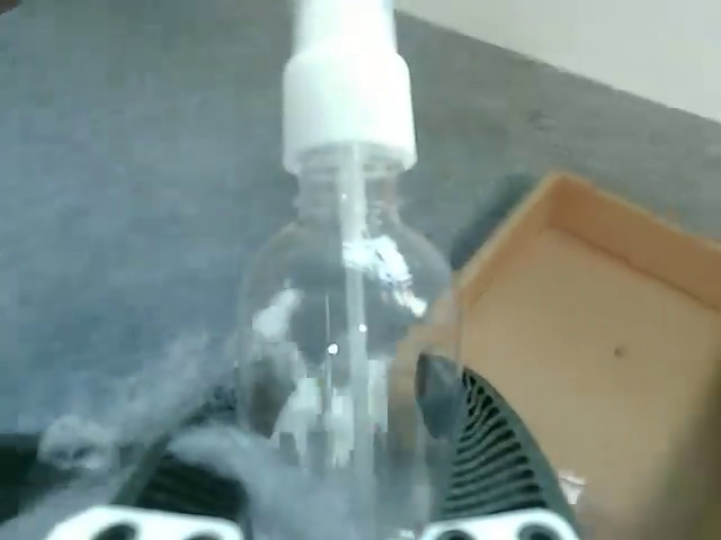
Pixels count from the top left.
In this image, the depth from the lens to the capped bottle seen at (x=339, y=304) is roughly 10.7 cm.
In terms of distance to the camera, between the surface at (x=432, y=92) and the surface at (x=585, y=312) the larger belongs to the surface at (x=432, y=92).
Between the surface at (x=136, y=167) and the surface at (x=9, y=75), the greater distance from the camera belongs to the surface at (x=9, y=75).
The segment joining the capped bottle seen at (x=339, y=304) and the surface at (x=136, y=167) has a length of 31.3 cm.
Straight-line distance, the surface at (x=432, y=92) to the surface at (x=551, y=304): 19.3 cm.
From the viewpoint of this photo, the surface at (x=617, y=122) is 35.7 cm away.
